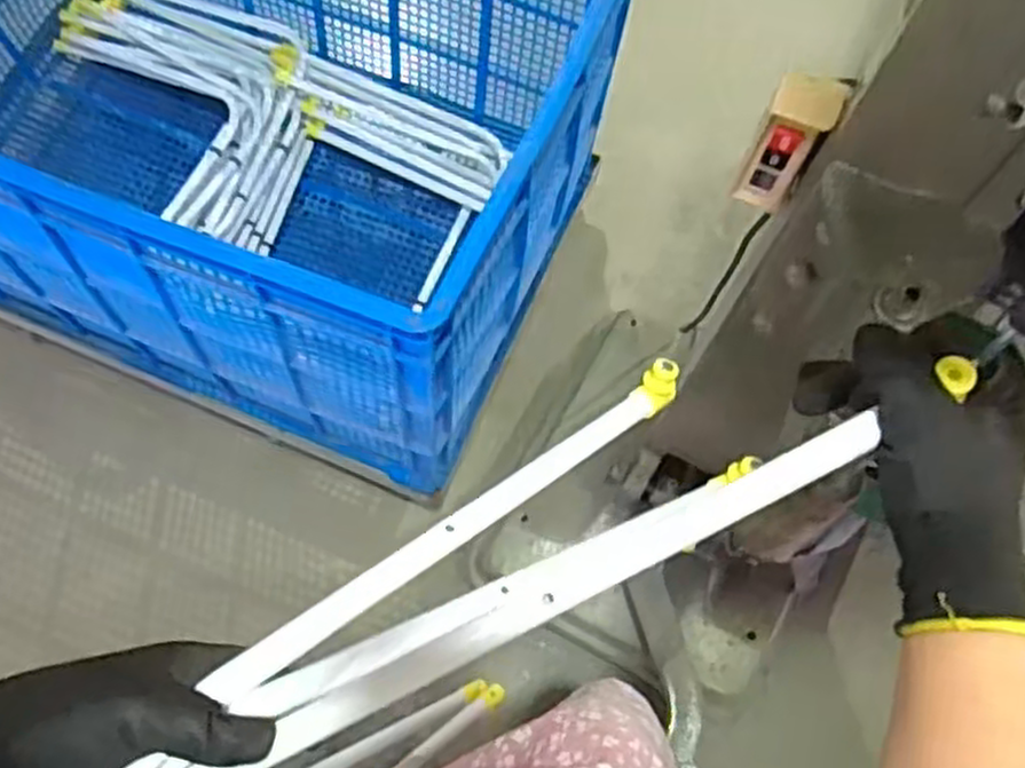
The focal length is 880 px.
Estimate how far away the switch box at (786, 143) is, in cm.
69.5
